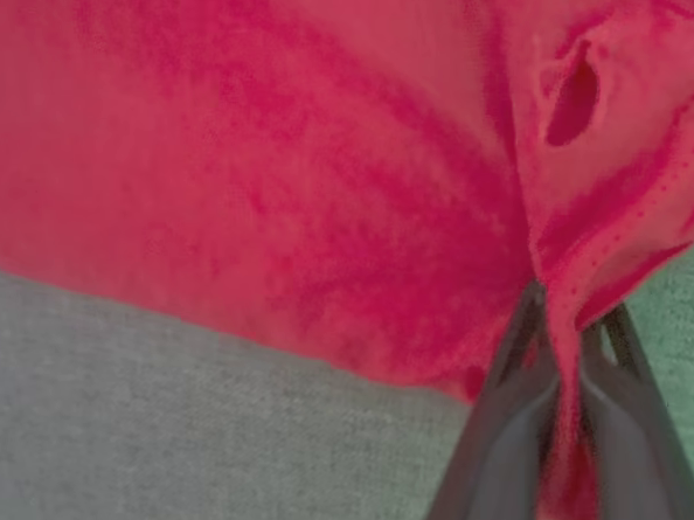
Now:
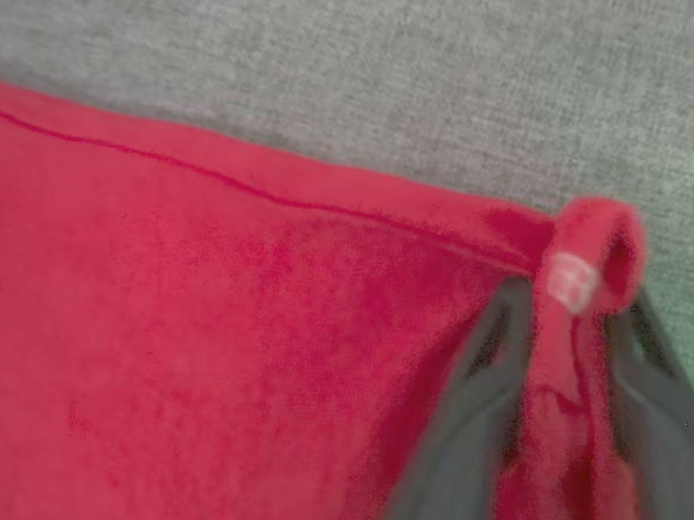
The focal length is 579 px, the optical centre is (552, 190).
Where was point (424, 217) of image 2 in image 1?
moved
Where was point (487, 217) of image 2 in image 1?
moved
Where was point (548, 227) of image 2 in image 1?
moved
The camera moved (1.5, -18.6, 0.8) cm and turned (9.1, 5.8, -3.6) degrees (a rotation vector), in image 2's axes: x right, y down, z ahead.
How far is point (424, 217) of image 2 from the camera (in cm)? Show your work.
Same point in image 1: it moved, so can't triangulate
Depth by eye ≈ 10.1 cm
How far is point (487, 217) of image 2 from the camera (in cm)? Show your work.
Same point in image 1: it moved, so can't triangulate
Depth by eye ≈ 10.1 cm
